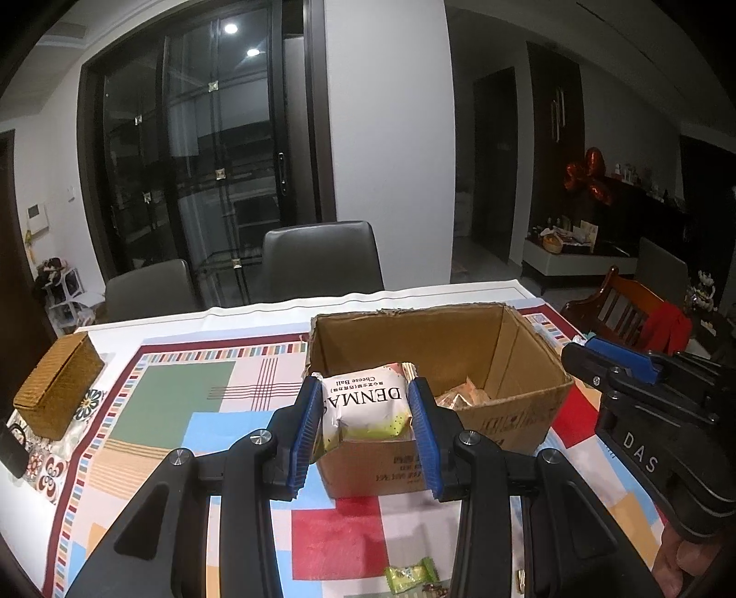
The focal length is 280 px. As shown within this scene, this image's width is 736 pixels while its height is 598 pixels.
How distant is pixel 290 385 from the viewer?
42.2 cm

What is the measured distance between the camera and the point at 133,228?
127.0 centimetres

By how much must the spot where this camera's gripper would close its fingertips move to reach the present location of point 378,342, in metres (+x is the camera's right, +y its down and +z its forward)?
(0.016, 0.000, 0.194)

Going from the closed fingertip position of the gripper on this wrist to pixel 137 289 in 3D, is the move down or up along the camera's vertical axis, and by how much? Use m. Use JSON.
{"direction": "up", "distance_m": 0.108}

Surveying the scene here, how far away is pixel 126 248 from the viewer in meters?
1.330

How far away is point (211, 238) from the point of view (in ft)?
4.501

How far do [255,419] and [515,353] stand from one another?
354 mm

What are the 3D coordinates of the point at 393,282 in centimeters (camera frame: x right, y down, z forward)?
(15.0, -16.2, 148.5)

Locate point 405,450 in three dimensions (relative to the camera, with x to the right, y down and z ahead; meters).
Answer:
(0.032, 0.110, 0.206)

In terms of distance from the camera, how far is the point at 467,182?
3.117 metres

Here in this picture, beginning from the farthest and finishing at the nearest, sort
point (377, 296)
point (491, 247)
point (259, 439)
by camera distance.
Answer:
point (491, 247), point (377, 296), point (259, 439)

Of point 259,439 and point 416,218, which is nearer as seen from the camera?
point 259,439

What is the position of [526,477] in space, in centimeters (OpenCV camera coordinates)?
(4.6, 4.6, 6.1)

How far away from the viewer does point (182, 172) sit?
1.146 metres

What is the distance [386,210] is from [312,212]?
0.374 metres

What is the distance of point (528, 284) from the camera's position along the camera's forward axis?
222.2cm

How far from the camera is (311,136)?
3.676ft

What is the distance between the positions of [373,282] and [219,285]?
43.23 inches

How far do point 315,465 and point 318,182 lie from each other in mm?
1215

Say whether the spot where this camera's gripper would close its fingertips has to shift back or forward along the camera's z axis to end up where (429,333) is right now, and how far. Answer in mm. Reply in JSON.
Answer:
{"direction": "forward", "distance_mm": 192}

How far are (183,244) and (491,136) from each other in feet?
10.160

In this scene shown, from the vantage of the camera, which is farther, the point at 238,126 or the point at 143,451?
the point at 238,126

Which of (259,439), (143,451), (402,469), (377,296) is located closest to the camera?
(259,439)

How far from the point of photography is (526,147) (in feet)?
6.222

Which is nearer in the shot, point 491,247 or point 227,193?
point 227,193

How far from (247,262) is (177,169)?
689 mm

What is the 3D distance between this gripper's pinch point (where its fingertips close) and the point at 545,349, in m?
0.208
